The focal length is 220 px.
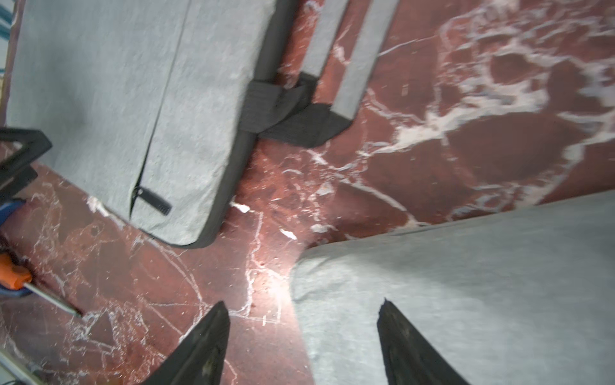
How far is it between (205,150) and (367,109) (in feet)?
0.452

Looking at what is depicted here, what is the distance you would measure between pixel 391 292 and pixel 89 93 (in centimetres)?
31.1

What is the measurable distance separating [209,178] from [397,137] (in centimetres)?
15.7

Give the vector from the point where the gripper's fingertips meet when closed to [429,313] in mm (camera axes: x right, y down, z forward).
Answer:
(75, 18, 33)

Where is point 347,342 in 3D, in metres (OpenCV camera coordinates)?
(0.031, 0.096, 0.145)

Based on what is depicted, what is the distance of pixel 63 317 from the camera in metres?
0.278

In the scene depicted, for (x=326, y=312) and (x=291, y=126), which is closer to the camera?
(x=326, y=312)

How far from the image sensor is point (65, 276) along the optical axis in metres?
0.276

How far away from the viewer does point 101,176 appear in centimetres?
20.8

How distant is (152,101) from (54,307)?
0.996 ft

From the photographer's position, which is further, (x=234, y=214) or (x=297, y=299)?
(x=234, y=214)

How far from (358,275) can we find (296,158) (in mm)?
102

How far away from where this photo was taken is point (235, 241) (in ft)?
0.685

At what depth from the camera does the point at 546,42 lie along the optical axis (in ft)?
0.469

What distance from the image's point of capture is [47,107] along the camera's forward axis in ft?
0.757

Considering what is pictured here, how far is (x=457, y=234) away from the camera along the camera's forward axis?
129mm

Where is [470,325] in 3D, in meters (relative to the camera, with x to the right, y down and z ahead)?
(0.095, 0.072, 0.123)

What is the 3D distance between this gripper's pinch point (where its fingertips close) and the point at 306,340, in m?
0.086

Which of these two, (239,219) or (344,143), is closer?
(344,143)

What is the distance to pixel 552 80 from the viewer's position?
0.467ft

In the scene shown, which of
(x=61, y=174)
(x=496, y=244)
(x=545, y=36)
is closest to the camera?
(x=496, y=244)

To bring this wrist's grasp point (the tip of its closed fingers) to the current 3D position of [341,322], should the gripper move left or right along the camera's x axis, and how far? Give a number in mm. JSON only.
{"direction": "right", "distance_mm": 26}

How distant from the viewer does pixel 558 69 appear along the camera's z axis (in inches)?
5.56

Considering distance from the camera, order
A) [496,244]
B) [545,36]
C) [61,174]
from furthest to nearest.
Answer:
[61,174] > [545,36] > [496,244]

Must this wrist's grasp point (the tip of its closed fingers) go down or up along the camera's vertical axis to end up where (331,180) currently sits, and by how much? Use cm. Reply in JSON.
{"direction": "up", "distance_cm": 5.8}

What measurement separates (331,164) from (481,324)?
0.134m

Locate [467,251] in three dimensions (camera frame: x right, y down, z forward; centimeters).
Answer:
(9.5, 3.3, 12.5)
